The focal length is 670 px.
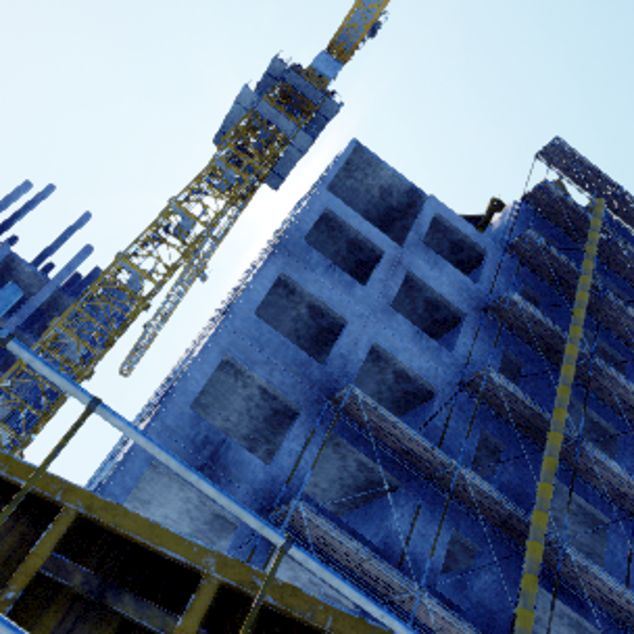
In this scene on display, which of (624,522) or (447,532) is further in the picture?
(624,522)

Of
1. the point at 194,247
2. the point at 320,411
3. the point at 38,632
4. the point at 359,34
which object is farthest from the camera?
the point at 359,34

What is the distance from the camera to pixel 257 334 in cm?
2116

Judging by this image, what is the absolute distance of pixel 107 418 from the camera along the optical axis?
1699 mm

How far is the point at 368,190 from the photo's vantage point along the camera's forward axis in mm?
29765

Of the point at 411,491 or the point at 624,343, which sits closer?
the point at 411,491

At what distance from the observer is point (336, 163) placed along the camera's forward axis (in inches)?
1066

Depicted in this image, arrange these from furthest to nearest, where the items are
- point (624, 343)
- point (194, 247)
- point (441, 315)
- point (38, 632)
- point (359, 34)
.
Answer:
point (359, 34) > point (194, 247) > point (624, 343) > point (441, 315) > point (38, 632)

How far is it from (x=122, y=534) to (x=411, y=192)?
27.0 m

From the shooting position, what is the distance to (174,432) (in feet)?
60.2

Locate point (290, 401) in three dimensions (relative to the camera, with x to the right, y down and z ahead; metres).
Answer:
(-0.82, 2.51, 20.68)

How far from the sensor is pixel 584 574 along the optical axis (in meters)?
21.7

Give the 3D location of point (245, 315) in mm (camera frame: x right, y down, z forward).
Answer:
(-2315, -99, 21248)

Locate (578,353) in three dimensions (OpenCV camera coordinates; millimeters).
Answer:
(10012, 1294, 26365)

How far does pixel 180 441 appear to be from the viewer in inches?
722

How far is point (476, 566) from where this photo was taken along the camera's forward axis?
2136 cm

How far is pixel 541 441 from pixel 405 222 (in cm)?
1108

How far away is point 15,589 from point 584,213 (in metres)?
31.4

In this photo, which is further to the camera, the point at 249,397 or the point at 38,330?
the point at 38,330

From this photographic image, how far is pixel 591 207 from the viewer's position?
30.4 m

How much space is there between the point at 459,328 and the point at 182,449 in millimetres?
12390

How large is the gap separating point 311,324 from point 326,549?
876 cm

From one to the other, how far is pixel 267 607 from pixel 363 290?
843 inches
